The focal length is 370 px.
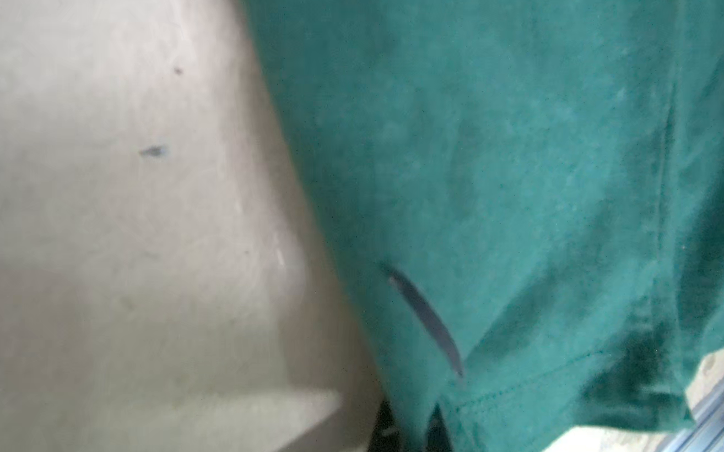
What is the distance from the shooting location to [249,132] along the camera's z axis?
0.223ft

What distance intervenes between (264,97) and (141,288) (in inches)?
1.48

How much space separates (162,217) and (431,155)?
0.164 feet

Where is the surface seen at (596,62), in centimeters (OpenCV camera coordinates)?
(5.8, -3.8, 8.1)

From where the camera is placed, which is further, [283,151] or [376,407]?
[376,407]

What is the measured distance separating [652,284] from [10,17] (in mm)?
169

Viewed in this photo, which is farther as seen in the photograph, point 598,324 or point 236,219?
point 598,324

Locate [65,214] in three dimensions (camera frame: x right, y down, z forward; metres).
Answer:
(-0.045, -0.002, 0.063)

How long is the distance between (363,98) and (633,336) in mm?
130

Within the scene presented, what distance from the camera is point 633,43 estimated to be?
0.084 meters

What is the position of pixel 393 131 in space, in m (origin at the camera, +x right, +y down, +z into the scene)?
(0.006, -0.018, 0.071)

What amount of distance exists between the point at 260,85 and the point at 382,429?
0.225 feet

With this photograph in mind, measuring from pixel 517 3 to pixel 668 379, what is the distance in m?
0.142

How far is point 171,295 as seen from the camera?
73 mm

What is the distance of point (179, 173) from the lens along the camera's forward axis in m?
0.067

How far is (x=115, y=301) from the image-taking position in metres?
0.070

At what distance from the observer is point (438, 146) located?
74 mm

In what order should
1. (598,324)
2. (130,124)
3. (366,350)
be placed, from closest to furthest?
(130,124), (366,350), (598,324)

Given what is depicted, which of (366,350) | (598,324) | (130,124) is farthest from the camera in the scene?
(598,324)

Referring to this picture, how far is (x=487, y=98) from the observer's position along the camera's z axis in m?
0.074

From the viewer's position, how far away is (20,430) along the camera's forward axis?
72mm

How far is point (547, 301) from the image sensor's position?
0.331ft
